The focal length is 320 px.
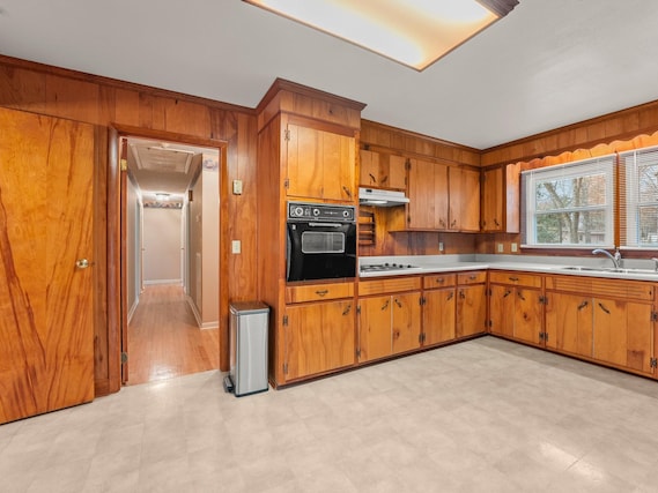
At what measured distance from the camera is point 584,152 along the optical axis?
3635mm

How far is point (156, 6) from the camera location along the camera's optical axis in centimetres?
182

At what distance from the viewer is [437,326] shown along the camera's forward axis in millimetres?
3574

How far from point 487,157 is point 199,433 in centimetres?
464

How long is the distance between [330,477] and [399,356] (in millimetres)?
1841

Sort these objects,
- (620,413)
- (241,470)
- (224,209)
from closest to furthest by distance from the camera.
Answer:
(241,470) → (620,413) → (224,209)

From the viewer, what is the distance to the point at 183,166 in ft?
19.4

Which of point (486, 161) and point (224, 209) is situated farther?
point (486, 161)

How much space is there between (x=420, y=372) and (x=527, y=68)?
269 centimetres

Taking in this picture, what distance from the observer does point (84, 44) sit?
7.25 ft

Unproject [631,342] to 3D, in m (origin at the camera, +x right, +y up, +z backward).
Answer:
(2.75, -0.87, -2.77)

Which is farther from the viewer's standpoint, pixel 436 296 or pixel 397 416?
pixel 436 296

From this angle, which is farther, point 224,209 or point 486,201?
point 486,201

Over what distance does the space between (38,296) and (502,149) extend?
16.8 feet

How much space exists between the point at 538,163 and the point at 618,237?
1.32 meters

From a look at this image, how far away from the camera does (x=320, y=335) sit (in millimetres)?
2814

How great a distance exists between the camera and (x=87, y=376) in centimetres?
249

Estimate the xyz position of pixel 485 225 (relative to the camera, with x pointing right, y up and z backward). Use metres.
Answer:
(2.26, 0.30, -4.51)

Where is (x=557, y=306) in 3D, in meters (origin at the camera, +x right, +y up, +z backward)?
(2.45, -0.64, -3.30)

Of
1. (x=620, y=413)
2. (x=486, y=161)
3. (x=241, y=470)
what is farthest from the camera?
(x=486, y=161)

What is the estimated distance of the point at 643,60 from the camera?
2226 millimetres

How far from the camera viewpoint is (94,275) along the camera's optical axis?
2.64 metres

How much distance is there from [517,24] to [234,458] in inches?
120
